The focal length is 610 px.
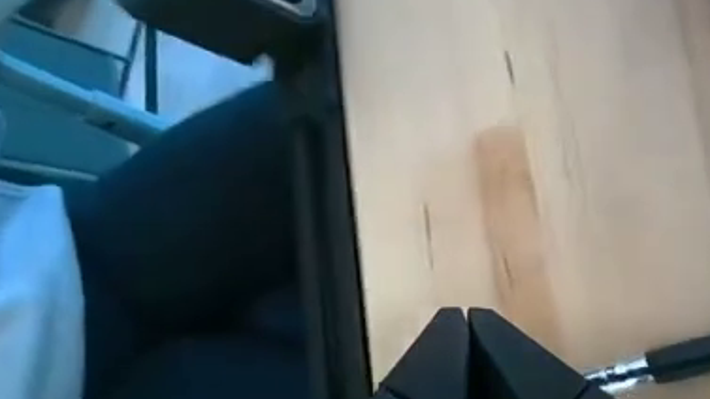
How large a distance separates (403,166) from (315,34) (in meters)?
0.049

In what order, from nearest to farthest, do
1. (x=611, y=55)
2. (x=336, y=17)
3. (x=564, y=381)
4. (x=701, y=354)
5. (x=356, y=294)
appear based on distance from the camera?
1. (x=564, y=381)
2. (x=701, y=354)
3. (x=611, y=55)
4. (x=356, y=294)
5. (x=336, y=17)

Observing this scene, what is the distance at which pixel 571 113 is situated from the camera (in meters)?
0.125

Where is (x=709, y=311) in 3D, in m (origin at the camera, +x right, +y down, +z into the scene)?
(0.062, 0.020, 0.100)

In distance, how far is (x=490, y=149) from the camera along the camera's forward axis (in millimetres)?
138

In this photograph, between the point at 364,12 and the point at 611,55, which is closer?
the point at 611,55

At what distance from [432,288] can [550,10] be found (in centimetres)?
6.9

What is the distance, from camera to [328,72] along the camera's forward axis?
17.7 cm

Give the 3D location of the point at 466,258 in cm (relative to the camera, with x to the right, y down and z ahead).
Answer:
(2.6, 1.4, 13.7)

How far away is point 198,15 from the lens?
157 mm

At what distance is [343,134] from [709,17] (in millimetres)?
95

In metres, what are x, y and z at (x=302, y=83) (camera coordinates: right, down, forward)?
(-0.015, -0.034, 0.182)

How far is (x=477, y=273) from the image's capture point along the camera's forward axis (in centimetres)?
13.4

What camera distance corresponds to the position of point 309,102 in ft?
0.588

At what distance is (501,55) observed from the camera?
14.0cm

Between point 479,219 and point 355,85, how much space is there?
5.8cm

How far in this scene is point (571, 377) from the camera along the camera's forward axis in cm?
7.3

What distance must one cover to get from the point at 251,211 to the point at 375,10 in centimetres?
17.0

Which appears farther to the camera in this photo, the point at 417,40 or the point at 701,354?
the point at 417,40

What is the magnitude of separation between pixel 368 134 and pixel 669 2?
0.261 ft

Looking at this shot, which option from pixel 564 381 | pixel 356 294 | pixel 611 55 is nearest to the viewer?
pixel 564 381

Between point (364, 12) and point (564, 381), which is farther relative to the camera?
point (364, 12)

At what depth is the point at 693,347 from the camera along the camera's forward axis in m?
0.100
